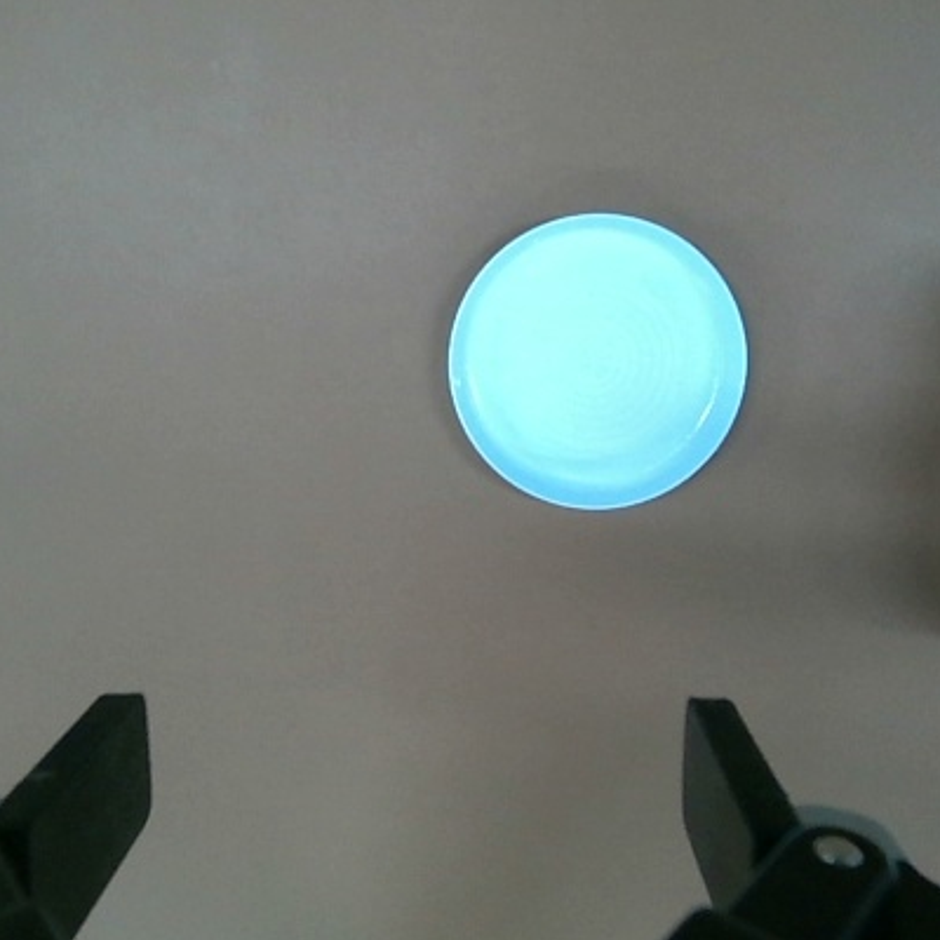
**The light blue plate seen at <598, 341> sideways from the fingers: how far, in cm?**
right 8.9 centimetres

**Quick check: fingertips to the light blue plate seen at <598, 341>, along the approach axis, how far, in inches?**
16.7 inches

